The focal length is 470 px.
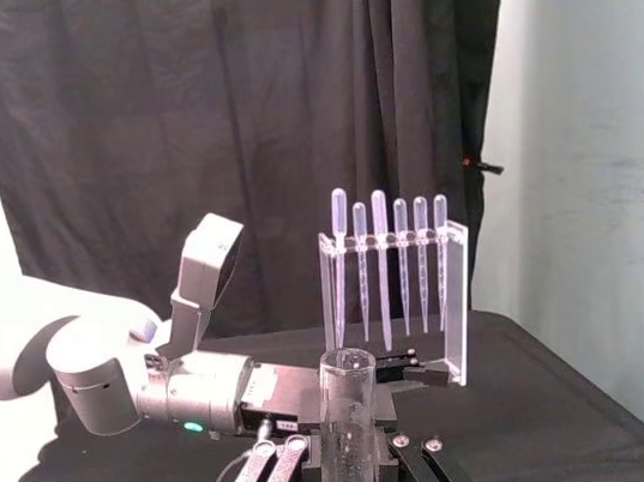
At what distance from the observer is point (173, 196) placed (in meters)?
1.17

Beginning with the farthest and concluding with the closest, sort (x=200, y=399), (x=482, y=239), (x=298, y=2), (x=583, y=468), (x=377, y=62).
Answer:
(x=482, y=239)
(x=298, y=2)
(x=377, y=62)
(x=583, y=468)
(x=200, y=399)

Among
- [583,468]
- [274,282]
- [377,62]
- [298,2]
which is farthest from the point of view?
[274,282]

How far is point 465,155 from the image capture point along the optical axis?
43.19 inches

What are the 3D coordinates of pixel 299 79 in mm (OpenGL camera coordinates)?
(-54, 384, -1118)

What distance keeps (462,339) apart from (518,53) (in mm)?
883

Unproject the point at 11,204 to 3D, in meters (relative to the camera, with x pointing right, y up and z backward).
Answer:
(-0.775, 0.092, -1.159)

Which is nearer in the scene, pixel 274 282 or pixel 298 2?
pixel 298 2

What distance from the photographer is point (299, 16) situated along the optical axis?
3.565 ft

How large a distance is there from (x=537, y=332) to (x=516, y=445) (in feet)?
2.66

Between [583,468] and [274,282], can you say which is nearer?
[583,468]

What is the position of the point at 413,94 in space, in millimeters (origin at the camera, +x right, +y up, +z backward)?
(158, 255, -816)

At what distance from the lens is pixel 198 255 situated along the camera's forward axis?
261 millimetres

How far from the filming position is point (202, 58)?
1.10 metres

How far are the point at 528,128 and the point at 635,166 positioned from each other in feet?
1.17

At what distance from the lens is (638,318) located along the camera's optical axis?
839 mm

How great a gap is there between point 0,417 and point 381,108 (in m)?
1.41

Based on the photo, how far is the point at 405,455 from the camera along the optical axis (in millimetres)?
143

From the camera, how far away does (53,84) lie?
1100 millimetres

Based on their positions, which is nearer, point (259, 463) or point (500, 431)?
point (259, 463)

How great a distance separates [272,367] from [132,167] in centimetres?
94.2

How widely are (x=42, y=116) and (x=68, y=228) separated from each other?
27.6 centimetres

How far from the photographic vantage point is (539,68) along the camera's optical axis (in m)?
1.07
